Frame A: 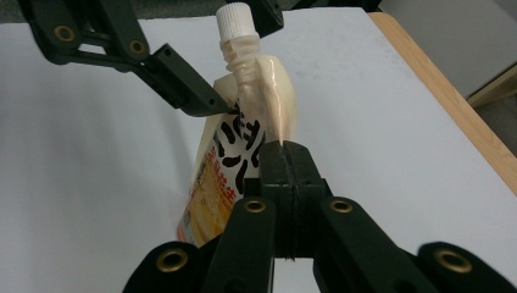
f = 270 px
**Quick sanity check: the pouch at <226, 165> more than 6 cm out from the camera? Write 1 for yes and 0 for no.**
1

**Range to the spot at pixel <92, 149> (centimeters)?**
23

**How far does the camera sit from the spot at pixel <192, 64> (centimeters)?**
30

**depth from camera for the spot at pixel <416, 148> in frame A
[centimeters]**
31

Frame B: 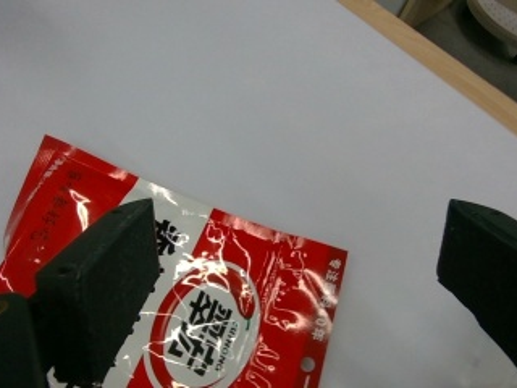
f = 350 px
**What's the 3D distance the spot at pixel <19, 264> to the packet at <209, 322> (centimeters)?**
11

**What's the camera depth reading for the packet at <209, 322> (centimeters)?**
22

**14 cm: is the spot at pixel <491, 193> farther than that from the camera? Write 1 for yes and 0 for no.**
1

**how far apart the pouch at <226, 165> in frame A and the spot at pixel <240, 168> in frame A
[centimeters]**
1

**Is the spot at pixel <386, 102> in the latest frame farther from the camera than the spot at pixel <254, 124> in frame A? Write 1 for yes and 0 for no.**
1

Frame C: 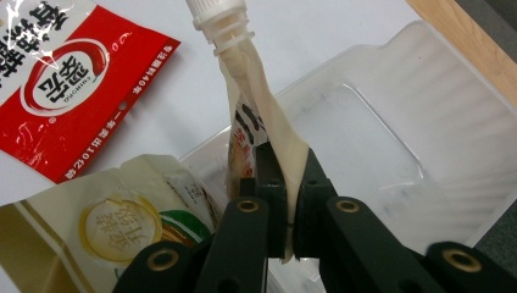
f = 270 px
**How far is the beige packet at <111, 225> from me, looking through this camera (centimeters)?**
8

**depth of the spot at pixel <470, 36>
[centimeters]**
33

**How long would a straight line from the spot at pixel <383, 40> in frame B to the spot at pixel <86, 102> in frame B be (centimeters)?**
33

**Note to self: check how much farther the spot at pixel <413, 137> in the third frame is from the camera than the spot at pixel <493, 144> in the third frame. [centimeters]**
5

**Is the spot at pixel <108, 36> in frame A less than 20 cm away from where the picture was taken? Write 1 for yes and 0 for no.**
1

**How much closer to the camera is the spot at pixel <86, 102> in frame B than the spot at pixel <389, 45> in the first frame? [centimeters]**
11

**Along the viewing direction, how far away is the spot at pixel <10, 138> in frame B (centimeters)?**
26

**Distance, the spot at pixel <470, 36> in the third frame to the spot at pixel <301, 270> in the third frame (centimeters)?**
35

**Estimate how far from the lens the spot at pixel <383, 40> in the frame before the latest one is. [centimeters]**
40

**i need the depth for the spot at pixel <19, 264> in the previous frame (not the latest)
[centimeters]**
19

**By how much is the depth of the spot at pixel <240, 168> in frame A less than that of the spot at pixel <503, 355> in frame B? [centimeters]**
12

